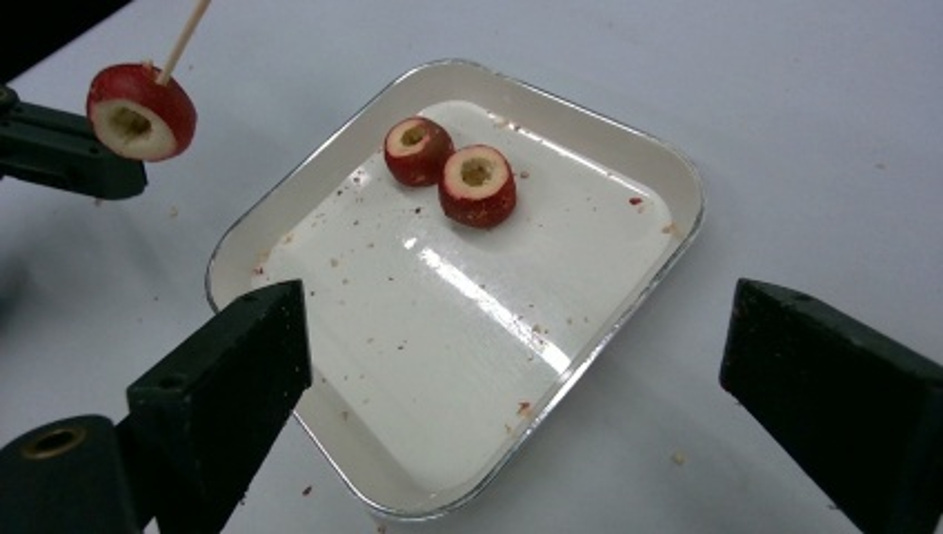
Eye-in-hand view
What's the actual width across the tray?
15.1 cm.

